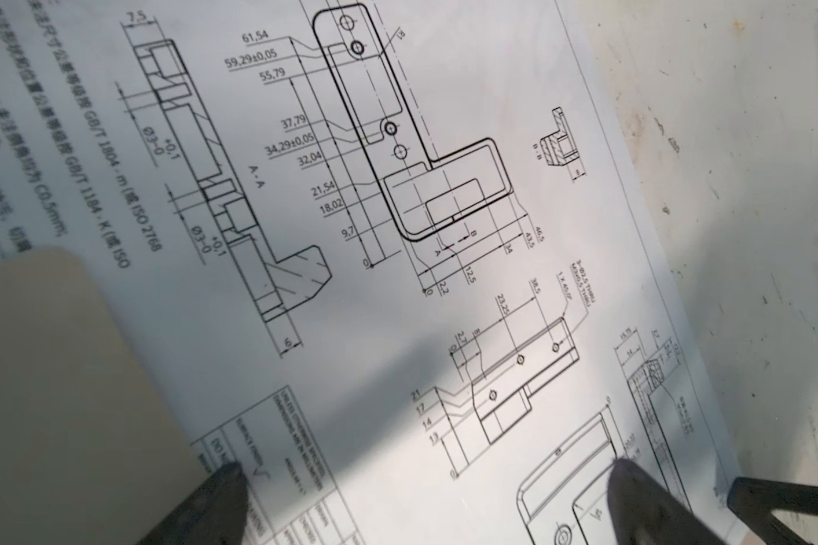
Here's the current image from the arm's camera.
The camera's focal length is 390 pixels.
pointing at the drawing sheet at (424,144): required horizontal and vertical move
A: right: 0 centimeters and down: 6 centimeters B: right: 0 centimeters and up: 6 centimeters
B
I want to know how far the drawing sheet at (424,144) is from the camera.
A: 24 centimeters B: 13 centimeters
B
